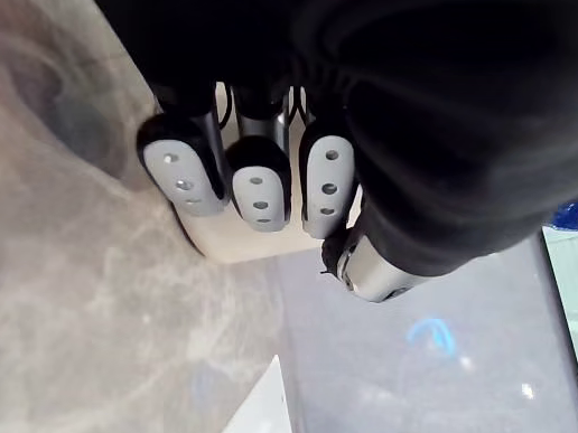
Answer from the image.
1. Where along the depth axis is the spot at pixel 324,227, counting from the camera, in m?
0.121 meters.
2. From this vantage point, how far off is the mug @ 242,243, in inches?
5.8 inches.
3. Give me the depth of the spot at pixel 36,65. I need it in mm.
76 millimeters.
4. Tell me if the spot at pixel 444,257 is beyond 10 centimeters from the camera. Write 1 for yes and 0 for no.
0
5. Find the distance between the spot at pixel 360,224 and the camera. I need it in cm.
8.4 centimeters.
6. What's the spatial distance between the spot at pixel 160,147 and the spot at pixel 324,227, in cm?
5.8 centimeters.
